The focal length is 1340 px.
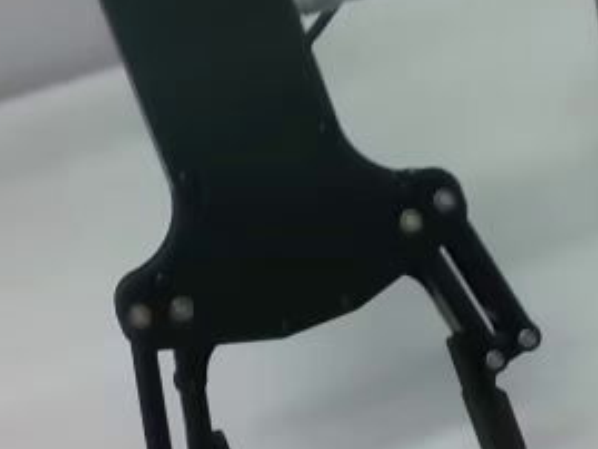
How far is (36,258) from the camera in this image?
60.3 cm

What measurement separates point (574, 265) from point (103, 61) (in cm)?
38.3

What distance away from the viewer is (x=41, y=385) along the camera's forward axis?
0.519 metres

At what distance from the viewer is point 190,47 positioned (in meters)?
0.319

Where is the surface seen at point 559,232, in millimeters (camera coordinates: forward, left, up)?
(522, -102, -3)

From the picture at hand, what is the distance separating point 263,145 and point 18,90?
0.491m

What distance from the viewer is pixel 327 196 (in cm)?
33.3

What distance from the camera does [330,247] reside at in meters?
0.336

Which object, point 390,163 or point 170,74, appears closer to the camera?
point 170,74

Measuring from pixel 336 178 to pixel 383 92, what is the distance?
0.341 meters

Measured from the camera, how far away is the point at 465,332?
1.170 ft

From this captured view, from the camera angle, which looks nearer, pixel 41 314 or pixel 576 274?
pixel 576 274

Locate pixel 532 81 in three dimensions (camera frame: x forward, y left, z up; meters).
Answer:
(0.638, -0.112, 0.069)

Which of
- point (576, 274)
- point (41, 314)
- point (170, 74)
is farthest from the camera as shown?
point (41, 314)

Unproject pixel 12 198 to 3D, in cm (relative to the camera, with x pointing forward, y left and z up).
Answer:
(66.0, 13.8, 1.3)

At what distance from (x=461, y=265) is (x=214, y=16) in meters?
0.092

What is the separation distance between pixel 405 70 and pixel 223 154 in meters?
0.367

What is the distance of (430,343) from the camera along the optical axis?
481 mm

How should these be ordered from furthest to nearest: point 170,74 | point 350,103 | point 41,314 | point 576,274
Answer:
1. point 350,103
2. point 41,314
3. point 576,274
4. point 170,74

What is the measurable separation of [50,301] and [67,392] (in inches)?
2.70

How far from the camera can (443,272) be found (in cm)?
34.7

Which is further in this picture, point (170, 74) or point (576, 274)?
point (576, 274)

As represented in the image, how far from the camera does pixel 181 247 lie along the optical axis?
1.091ft
